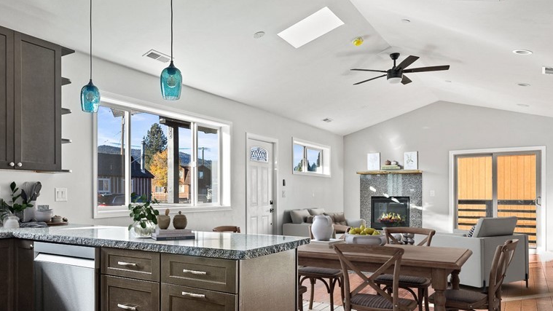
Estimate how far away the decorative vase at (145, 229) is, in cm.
265.6
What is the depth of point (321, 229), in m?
3.865
